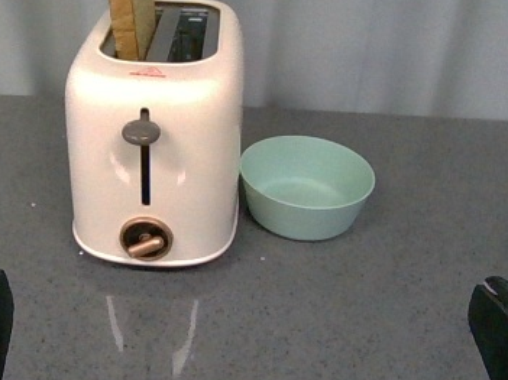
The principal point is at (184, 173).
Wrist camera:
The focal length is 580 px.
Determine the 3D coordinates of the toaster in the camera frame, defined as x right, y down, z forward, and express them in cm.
[-2.1, -3.3, 37.2]
